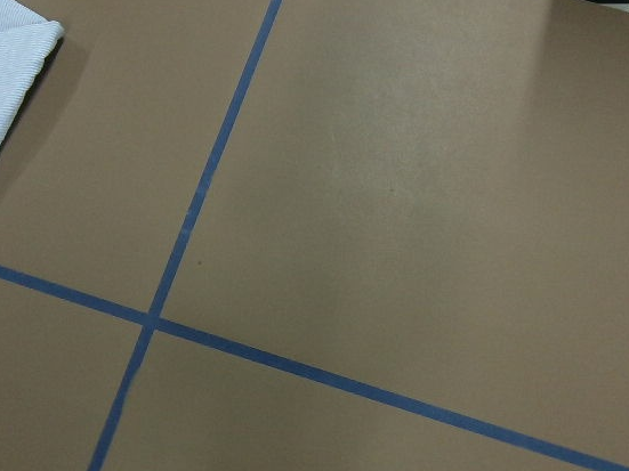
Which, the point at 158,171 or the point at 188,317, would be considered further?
the point at 158,171

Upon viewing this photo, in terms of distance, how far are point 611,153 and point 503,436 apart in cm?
25.9

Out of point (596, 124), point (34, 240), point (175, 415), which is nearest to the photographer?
point (175, 415)

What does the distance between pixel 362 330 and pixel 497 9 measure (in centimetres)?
32.5

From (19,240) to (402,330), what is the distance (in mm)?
327

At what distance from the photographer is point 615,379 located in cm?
42.1

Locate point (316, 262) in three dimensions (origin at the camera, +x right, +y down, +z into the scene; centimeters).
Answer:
(0.2, 2.3, 43.9)

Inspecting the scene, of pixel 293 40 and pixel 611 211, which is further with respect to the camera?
pixel 293 40

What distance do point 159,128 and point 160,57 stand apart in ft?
0.23

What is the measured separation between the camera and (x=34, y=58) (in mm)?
457

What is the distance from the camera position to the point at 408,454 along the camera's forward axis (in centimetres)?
40.7

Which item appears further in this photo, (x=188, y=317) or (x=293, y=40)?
(x=293, y=40)

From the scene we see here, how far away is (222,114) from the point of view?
468 mm

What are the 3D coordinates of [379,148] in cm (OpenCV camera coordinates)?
(5.7, -7.6, 46.2)

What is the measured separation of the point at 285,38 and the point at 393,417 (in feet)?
1.13

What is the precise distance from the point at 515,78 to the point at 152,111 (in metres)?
0.33

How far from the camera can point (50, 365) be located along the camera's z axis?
41.8 centimetres

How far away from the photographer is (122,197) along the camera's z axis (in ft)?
1.48

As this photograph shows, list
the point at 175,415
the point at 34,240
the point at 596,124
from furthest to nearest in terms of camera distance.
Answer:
the point at 596,124, the point at 34,240, the point at 175,415

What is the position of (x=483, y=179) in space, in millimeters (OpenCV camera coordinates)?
(146, -48, 457)

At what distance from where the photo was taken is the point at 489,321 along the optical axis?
0.43 meters

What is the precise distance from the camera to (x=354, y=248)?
1.451ft

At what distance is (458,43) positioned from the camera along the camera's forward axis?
486 millimetres
